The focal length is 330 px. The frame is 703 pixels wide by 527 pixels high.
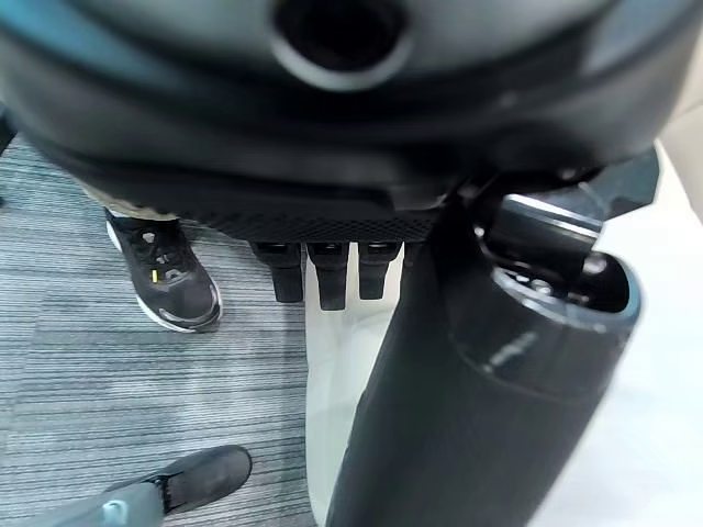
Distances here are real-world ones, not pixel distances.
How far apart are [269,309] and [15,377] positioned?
0.353 m

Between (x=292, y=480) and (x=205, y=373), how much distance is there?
21.6 centimetres

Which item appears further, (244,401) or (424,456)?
(244,401)

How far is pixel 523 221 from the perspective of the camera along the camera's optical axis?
5.9 cm

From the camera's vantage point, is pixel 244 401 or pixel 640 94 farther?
pixel 244 401

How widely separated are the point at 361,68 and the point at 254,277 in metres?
0.575

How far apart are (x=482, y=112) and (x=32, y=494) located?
674 millimetres

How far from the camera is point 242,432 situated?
1.703ft

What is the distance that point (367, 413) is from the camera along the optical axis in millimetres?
90

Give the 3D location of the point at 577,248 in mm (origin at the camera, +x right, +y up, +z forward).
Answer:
(37, 5, 59)

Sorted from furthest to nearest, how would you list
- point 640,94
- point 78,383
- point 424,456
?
point 78,383 > point 424,456 > point 640,94

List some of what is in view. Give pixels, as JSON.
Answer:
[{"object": "black shoe", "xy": [165, 286]}]

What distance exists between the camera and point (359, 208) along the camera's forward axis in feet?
0.223

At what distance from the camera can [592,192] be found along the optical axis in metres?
0.061

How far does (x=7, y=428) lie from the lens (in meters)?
0.438

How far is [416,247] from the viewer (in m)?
0.096

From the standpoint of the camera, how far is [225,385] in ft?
1.734

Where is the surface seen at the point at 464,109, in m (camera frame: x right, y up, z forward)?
(0.015, 0.025, 0.050)
